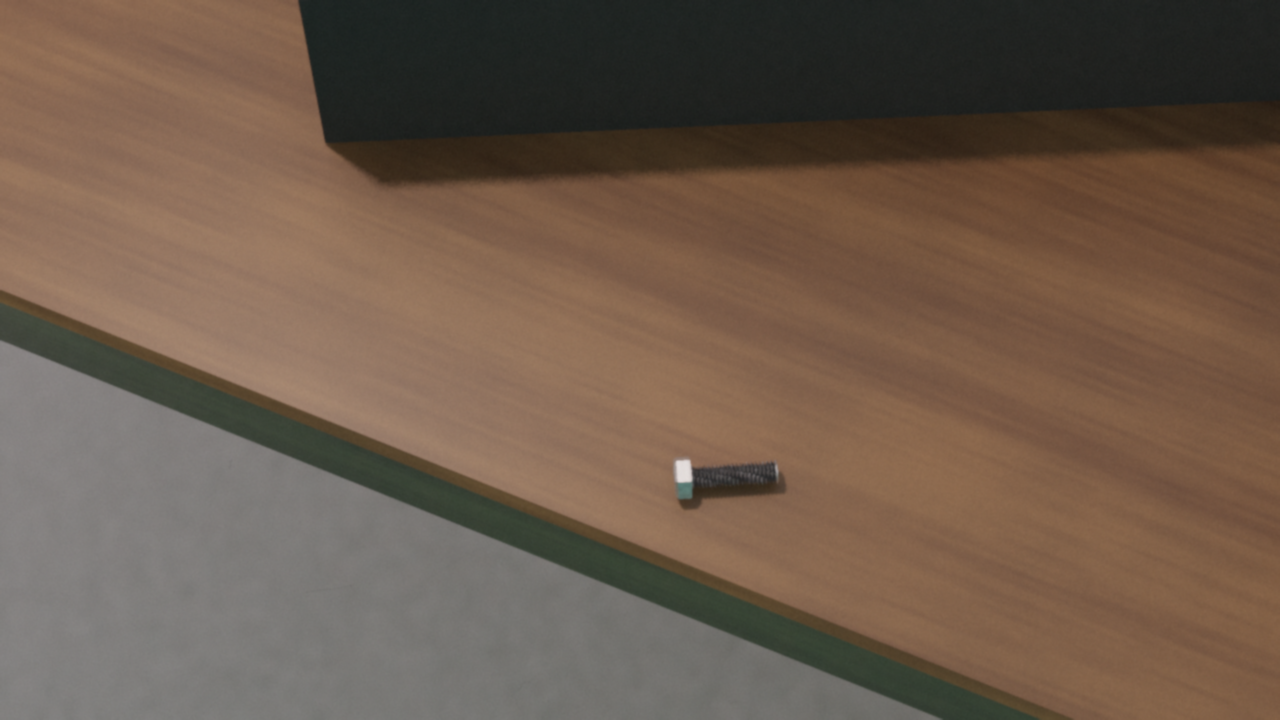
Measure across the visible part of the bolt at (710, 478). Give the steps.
Physical size ≈ 2.1 cm
Endpoints: (674, 478), (777, 478)
Size in the image = 777 − 674 = 103 px
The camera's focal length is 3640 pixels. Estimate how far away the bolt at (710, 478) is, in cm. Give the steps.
Distance = focal length × physical size / size in the image = 3640 × 2.1 / 103 = 74.2 cm
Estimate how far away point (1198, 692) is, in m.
0.726
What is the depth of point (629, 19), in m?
0.722
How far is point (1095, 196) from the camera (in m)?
0.765
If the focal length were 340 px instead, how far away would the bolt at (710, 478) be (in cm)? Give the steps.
Distance = focal length × physical size / size in the image = 340 × 2.1 / 103 = 6.9 cm
